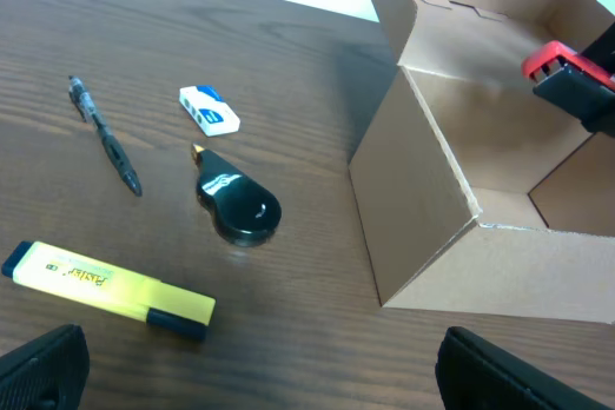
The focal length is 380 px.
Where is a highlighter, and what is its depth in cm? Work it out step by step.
Position in the image: (43, 266)
Edges: (10, 256), (208, 320)
Apparent span = sqrt((208 - 10)^2 + (320 - 256)^2) = 208 px
Actual span: about 11.4 cm
Depth = focal length * actual span / apparent span = 380 * 11.4 / 208 = 20.8 cm
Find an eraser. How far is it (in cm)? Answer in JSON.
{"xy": [213, 116], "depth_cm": 31.5}
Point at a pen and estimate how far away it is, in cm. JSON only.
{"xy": [77, 92], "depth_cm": 30.9}
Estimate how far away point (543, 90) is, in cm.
20.3
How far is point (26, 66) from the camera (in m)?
0.328
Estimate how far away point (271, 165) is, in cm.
31.7
